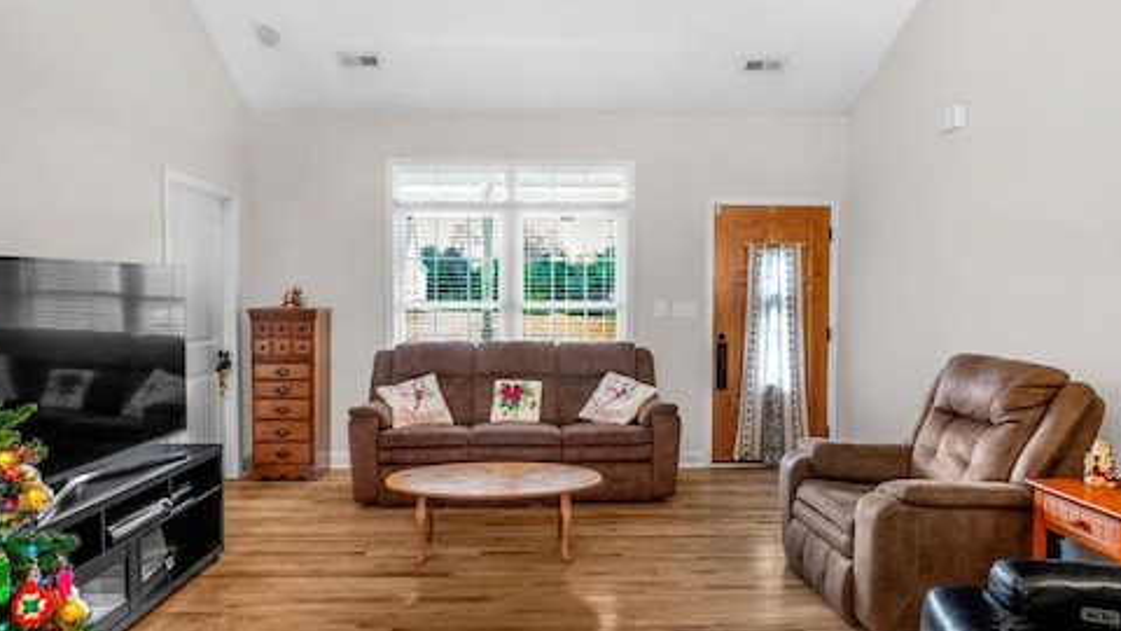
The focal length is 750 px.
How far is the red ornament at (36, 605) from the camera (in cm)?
152.9
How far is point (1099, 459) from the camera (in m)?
2.792
